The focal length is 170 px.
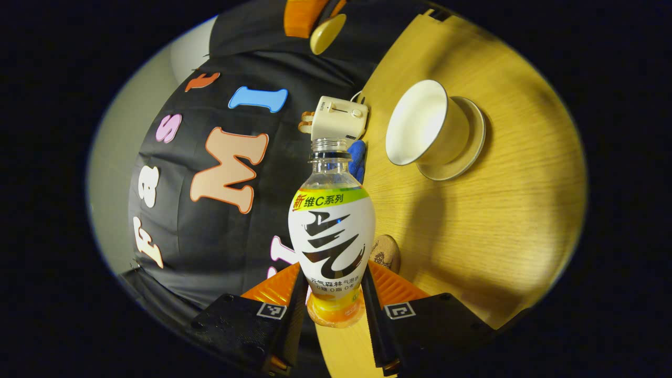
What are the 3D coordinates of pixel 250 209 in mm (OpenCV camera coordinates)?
(-345, 81, 621)

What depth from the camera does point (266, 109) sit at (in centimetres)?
69.3

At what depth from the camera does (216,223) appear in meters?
0.585

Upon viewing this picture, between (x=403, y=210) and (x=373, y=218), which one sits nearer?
(x=373, y=218)

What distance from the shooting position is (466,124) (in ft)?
0.294

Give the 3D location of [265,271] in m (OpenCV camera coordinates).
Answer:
(-0.292, 0.380, 0.593)

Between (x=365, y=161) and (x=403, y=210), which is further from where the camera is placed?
(x=365, y=161)

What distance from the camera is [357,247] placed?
9.1 centimetres

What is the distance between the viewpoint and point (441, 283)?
9.7cm

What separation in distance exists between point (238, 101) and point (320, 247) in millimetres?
955

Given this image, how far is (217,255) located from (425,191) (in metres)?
0.797

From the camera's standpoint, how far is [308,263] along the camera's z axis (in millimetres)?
96

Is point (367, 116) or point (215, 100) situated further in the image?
point (215, 100)

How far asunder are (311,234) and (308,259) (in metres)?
0.021

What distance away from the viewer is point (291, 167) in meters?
0.683

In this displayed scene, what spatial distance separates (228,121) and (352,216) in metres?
0.875

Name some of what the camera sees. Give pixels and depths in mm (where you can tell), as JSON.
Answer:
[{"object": "blue cloth", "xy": [358, 158], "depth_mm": 362}, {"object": "water bottle", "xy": [332, 230]}, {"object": "tabletop", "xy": [499, 220]}, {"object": "toaster", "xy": [338, 118], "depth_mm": 430}]

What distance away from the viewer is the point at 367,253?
0.099m
